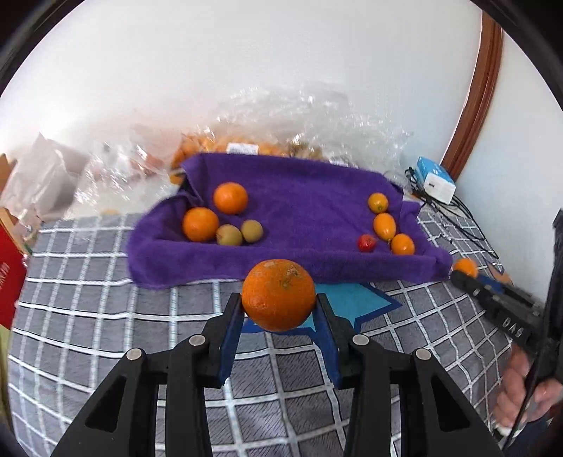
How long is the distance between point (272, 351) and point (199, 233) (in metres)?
0.14

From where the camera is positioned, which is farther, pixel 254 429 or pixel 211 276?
pixel 211 276

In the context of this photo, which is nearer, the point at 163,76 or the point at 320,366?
the point at 320,366

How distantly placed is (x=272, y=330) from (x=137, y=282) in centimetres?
15.6

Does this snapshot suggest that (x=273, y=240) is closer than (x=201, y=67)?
Yes

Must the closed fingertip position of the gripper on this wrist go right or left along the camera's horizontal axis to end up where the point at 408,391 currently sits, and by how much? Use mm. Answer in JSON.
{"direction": "right", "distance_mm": 47}

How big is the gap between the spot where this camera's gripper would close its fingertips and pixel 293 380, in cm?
7.9

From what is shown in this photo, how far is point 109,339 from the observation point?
5.49 inches

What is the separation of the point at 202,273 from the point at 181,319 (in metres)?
0.05

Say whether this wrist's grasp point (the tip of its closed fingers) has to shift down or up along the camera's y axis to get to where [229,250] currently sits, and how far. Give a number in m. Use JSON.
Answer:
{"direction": "up", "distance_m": 0.028}

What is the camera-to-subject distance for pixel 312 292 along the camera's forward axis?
0.11 metres

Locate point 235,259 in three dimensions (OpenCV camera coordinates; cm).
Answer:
(-4.1, 1.4, 19.4)

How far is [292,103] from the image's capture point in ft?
1.20

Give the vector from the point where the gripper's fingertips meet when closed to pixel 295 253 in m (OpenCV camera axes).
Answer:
(0.015, -0.025, 0.068)

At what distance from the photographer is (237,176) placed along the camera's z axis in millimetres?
328

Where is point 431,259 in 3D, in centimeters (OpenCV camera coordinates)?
(19.1, 2.0, 22.3)

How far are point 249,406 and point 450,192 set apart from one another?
57.9 centimetres

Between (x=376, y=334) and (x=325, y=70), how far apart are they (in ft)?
1.58

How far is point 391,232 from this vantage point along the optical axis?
26.4 cm

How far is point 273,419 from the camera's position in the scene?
0.12 m

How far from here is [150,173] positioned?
0.27 meters

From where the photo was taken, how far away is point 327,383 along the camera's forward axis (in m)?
0.15

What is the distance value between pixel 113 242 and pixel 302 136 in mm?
379

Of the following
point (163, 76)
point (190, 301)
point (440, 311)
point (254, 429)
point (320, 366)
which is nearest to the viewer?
point (254, 429)

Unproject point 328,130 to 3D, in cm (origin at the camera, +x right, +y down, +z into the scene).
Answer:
(9.8, -23.0, 39.0)

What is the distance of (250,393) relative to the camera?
5.40 inches

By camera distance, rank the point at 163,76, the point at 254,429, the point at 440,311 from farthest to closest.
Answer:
the point at 163,76, the point at 440,311, the point at 254,429
